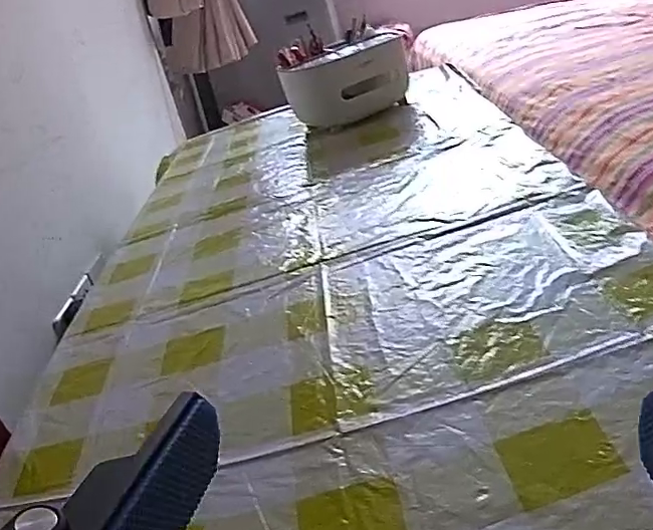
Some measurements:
The white caddy @ [344, 78] sits ninety-three centimetres from the camera.
The distance between the lens and the spot at [16, 315] is eighty-three centimetres.
Seen from the camera, the spot at [389, 336] lies at a depth of forty-four centimetres.
The spot at [305, 226] appears at a camera distance of sixty-seven centimetres.
The spot at [75, 252] sits one hundred six centimetres from the camera.
The camera is separated from the spot at [66, 353] by fifty-seven centimetres.
